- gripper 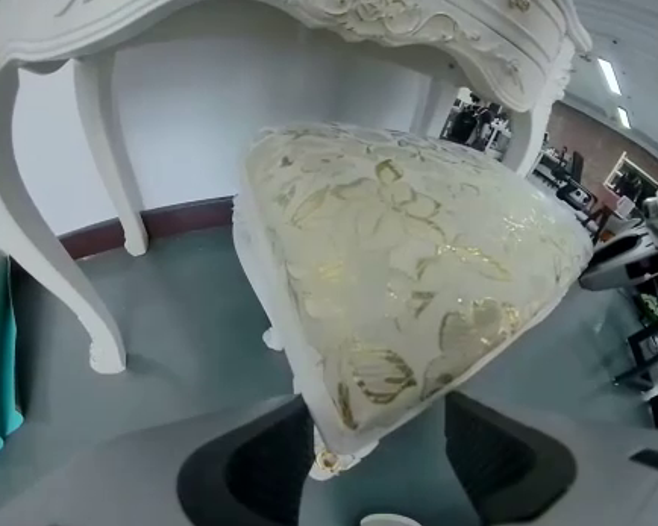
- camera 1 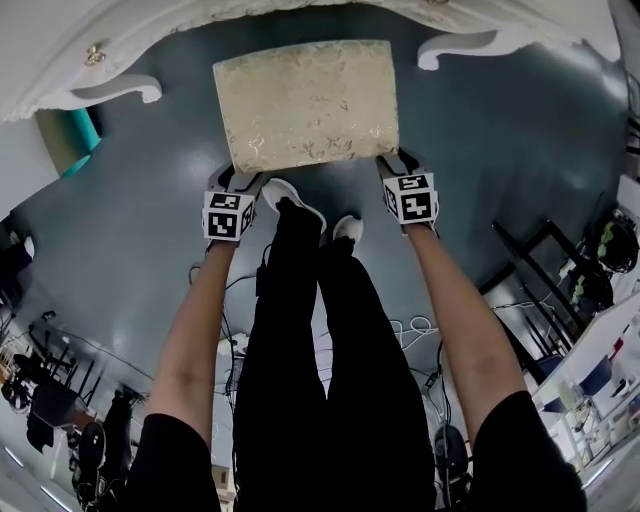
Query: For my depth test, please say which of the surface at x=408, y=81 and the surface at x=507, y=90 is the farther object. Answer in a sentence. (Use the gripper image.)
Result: Of the pair the surface at x=408, y=81 and the surface at x=507, y=90, the one farther out is the surface at x=408, y=81.
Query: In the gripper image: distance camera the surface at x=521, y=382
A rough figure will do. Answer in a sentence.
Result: From where the picture was taken, the surface at x=521, y=382 is about 43 centimeters away.
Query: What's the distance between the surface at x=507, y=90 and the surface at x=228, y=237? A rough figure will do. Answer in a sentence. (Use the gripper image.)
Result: Measured in 3D, the distance from the surface at x=507, y=90 to the surface at x=228, y=237 is 80 centimeters.
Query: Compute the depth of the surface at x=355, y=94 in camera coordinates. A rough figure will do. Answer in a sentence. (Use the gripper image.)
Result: The distance from the camera to the surface at x=355, y=94 comes out to 61 centimeters.
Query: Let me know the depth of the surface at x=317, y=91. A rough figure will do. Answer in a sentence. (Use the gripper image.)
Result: The distance between the lens and the surface at x=317, y=91 is 58 centimeters.
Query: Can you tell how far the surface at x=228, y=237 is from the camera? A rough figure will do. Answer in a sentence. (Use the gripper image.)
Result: The surface at x=228, y=237 lies at roughly 74 centimeters from the camera.
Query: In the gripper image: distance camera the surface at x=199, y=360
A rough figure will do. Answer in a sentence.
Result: The distance from the camera to the surface at x=199, y=360 is 45 centimeters.
